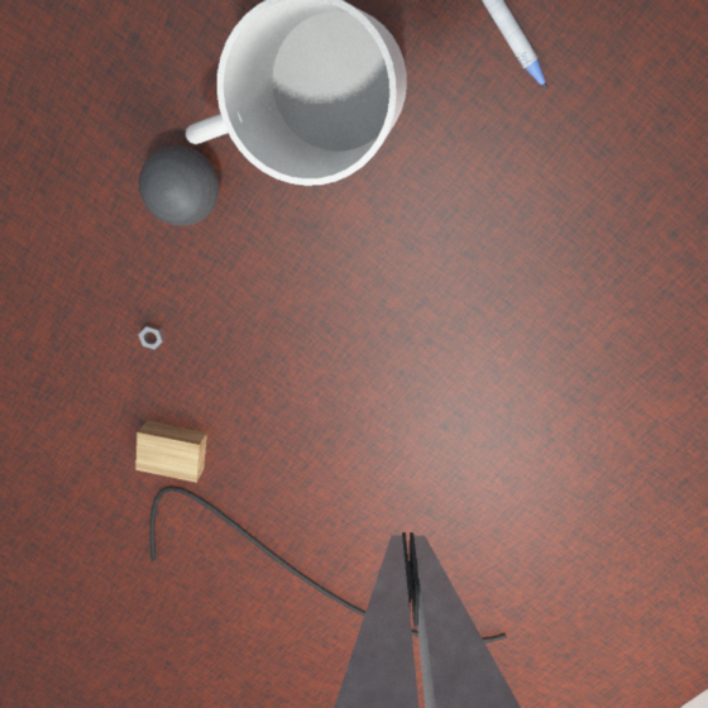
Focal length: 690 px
Are my fingertips within 59 centimetres of the surface at (344, 330)?
1) No
2) Yes
Answer: 2) Yes
Relative to my gripper, is the mug at (307, 89) on the left or the right?
1) left
2) right
Answer: 1) left
How much does the wrist need to advance for the fingertips to be even with the mug at (307, 89)?
1) 34.1 centimetres
2) 16.1 centimetres
Answer: 1) 34.1 centimetres
What lateral offset separates the nut at (148, 340) from the gripper's fingertips?
1) 17.0 centimetres to the left
2) 17.0 centimetres to the right
Answer: 1) 17.0 centimetres to the left
Lateral offset, tool tip to the block at (171, 450)?
1) 15.8 centimetres to the right
2) 15.8 centimetres to the left
Answer: 2) 15.8 centimetres to the left
